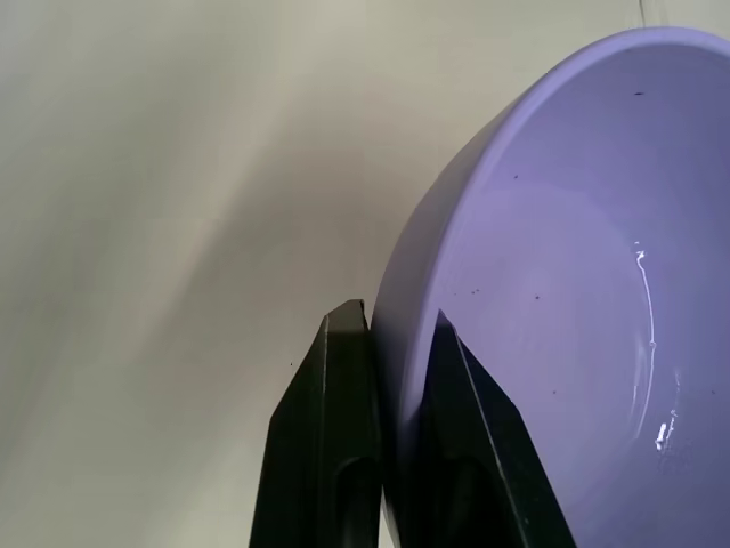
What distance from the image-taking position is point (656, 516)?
0.142m

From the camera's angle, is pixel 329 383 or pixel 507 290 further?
pixel 507 290

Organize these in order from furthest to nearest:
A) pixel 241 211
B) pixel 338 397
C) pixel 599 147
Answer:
pixel 241 211 → pixel 599 147 → pixel 338 397

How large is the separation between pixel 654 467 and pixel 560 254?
83 millimetres

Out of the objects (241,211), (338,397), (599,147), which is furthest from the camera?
(241,211)

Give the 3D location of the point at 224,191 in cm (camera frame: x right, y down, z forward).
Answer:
(-5.2, -3.2, 17.5)

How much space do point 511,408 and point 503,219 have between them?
0.064 m

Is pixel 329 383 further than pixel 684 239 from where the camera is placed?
No

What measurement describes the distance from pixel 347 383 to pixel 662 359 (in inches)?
5.41

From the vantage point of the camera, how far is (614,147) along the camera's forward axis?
118 mm

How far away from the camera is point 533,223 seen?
12.3 centimetres

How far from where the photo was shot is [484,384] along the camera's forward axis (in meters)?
0.066

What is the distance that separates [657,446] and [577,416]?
0.036m

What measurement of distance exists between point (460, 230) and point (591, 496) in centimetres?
12.3

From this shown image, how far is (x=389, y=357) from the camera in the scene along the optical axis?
0.069m

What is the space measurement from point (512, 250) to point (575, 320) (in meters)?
0.035

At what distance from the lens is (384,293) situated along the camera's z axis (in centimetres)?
8.0

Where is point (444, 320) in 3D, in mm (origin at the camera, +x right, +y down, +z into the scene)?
(14, 8, 77)

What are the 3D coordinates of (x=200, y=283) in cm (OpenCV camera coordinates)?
(-5.9, 0.4, 16.7)

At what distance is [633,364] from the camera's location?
14.8cm

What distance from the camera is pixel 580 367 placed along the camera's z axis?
0.455ft

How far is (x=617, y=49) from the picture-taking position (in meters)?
0.070

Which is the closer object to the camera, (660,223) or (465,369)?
(465,369)
